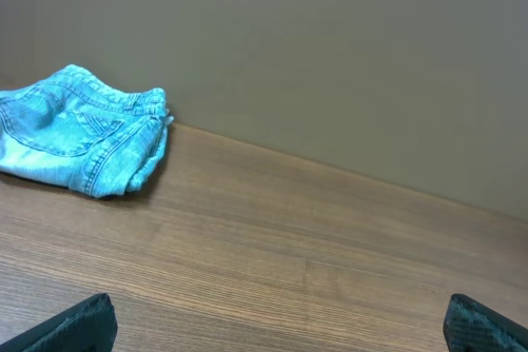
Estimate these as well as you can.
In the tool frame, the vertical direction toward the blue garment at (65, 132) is down.
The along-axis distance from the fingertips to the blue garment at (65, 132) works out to 13 in.
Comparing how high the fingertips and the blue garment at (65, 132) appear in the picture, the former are lower.
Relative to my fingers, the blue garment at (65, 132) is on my left.
